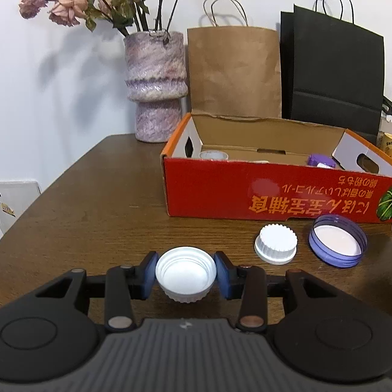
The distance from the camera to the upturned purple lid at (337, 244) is 19cm.
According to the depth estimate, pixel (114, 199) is 28cm from the camera.
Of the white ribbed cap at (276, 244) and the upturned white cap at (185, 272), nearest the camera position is the upturned white cap.
